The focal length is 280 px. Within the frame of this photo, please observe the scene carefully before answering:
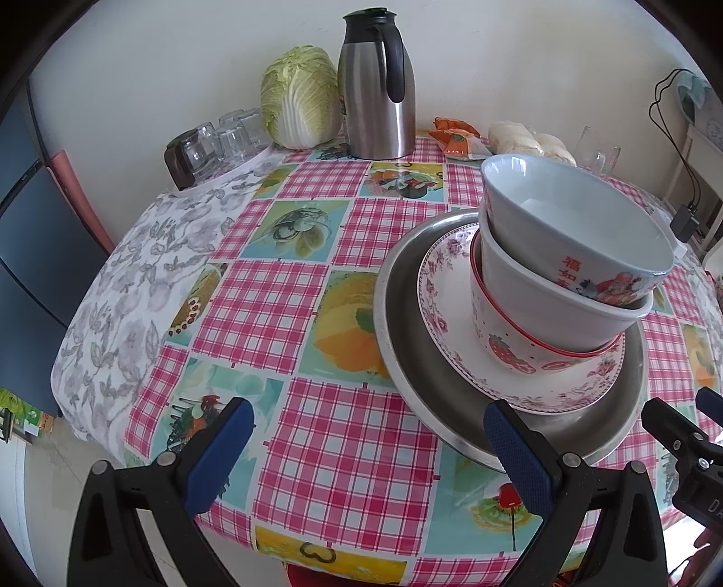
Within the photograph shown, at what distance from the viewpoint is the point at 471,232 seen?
22.9cm

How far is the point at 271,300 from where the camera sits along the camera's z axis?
0.879 feet

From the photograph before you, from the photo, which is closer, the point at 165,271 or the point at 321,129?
the point at 165,271

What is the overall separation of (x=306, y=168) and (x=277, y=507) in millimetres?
470

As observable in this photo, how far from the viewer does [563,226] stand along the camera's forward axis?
0.138 metres

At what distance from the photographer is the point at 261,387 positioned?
0.219 meters

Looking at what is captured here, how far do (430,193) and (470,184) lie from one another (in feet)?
0.233

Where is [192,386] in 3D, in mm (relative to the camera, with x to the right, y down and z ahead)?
(-165, 65, 222)

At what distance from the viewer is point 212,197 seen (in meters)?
0.411

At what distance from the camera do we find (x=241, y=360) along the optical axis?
0.235 m

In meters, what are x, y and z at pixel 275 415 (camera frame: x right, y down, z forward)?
(-0.072, 0.078, 0.205)

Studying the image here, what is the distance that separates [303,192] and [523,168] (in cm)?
31.6

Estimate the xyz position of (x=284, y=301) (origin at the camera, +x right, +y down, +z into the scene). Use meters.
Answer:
(-0.081, -0.016, 0.266)

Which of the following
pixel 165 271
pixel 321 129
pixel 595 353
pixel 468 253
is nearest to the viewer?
pixel 595 353

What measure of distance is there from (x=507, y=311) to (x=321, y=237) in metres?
0.242

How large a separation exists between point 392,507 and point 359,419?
0.071 meters

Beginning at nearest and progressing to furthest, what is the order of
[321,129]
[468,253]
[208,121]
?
[468,253] < [321,129] < [208,121]

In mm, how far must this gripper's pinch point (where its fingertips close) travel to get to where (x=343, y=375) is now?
92

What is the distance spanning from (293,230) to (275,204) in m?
0.079

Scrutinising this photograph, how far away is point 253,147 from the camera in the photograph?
0.451 m

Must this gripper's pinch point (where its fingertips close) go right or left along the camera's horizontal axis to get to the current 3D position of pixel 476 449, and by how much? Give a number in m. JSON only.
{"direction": "right", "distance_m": 0.058}

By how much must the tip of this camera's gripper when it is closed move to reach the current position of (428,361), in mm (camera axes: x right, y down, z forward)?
(39, -8, 36)

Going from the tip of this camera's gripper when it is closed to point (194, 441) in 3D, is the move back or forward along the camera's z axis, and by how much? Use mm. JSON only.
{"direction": "back", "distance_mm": 59}

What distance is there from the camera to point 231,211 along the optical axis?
1.213 feet

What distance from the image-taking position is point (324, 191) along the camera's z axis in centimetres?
36.4

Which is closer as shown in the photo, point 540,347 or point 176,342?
point 540,347

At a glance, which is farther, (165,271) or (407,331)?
(165,271)
